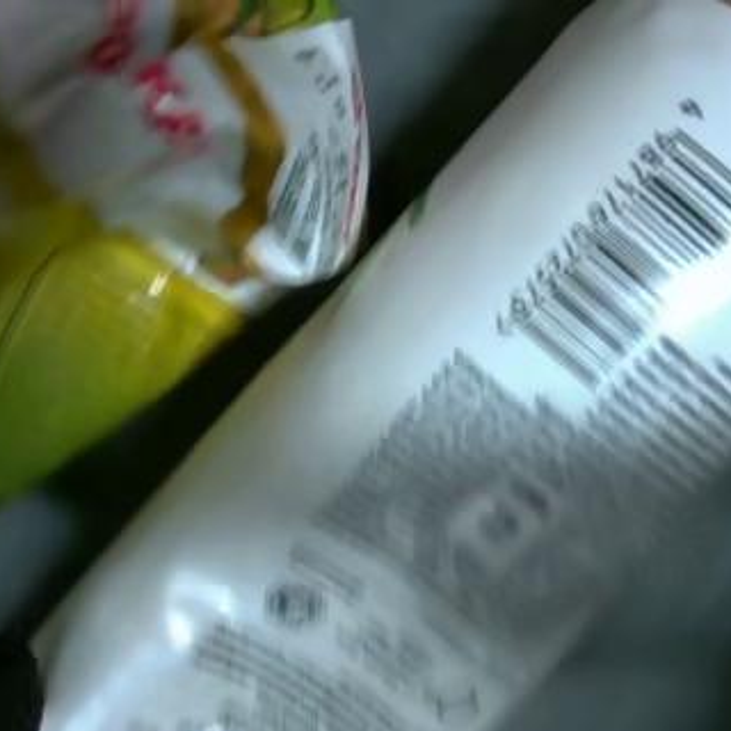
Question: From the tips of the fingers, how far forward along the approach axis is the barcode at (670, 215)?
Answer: 1.5 centimetres

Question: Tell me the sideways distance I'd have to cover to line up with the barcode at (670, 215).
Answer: right: 3.0 centimetres

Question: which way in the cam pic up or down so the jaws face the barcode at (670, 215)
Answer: up

